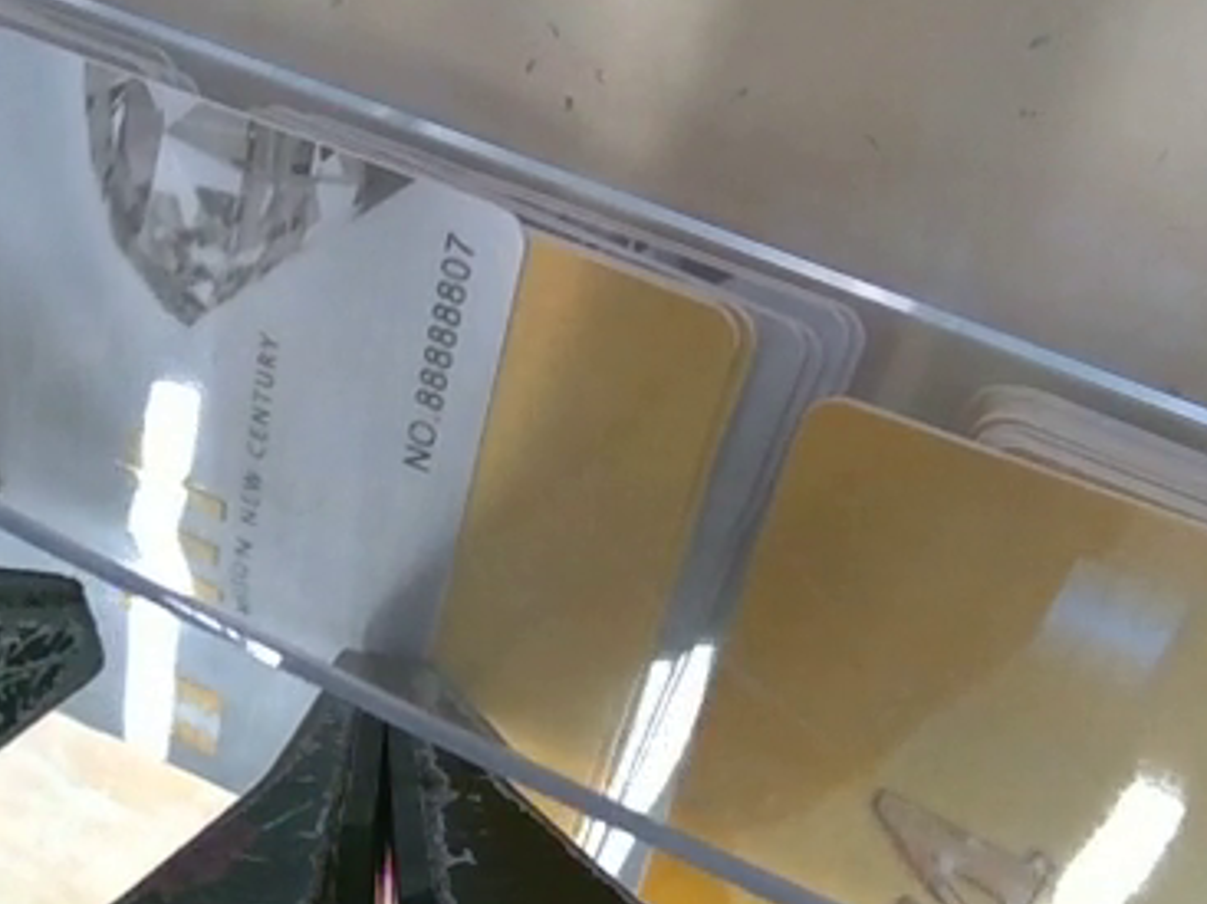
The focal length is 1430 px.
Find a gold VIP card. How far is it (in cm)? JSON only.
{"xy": [1100, 741], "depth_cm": 11.2}
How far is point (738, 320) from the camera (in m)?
0.11
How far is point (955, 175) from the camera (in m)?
0.11
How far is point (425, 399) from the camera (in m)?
0.13
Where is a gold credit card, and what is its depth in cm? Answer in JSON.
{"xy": [626, 350], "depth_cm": 11.7}
